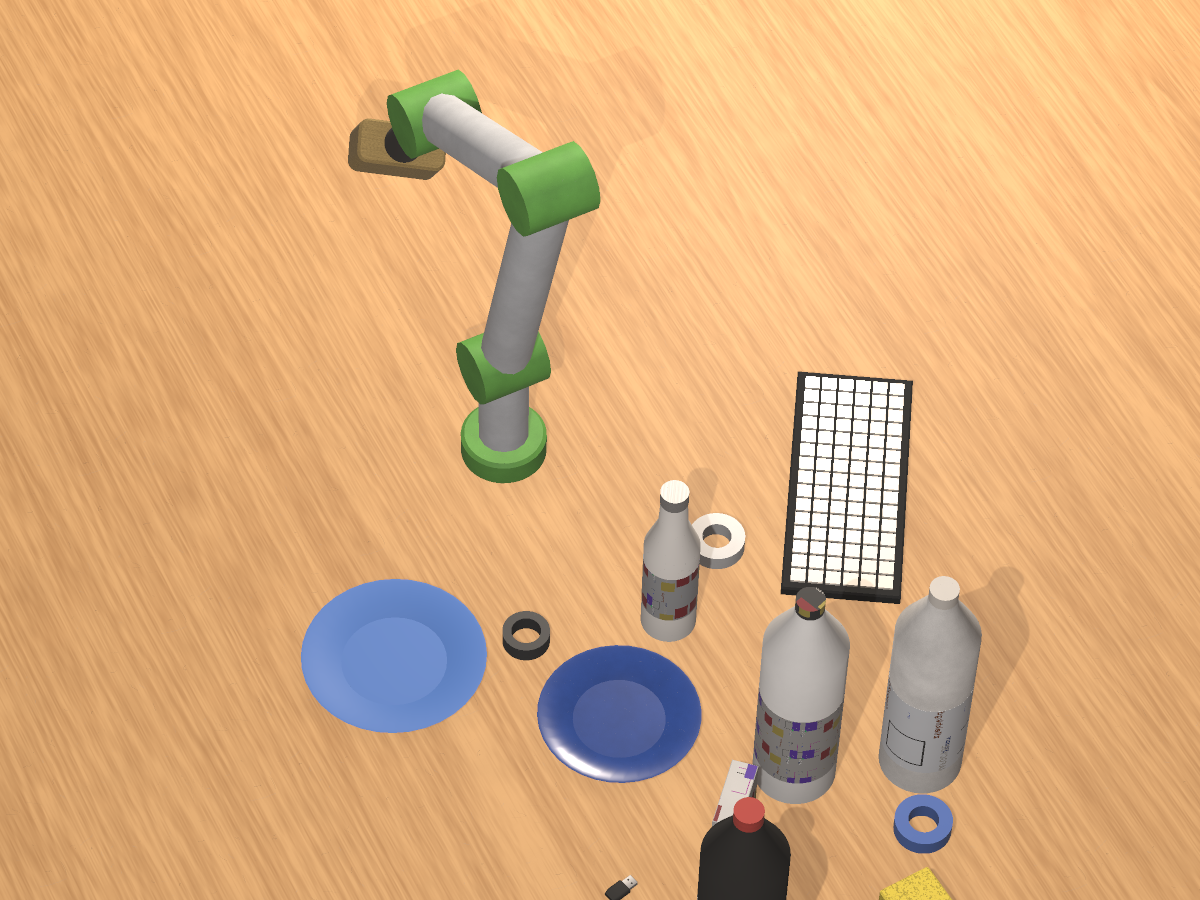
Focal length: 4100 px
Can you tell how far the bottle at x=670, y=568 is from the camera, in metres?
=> 4.30 m, roughly.
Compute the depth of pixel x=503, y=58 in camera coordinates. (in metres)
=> Roughly 4.92 m from the viewpoint.
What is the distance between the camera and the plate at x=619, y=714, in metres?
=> Approximately 4.35 m.
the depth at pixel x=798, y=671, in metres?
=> Its depth is about 4.10 m.
